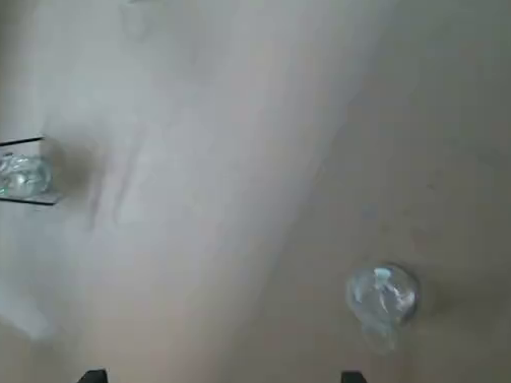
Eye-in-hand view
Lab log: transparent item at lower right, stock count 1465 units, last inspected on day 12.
**Does the item at (381,294) fit in 20 cm of space side to side? True or false?**
true

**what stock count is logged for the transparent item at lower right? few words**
1465 units

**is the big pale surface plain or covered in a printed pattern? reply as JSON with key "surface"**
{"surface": "plain"}

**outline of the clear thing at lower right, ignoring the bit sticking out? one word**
round

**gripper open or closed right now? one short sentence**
The gripper is open.

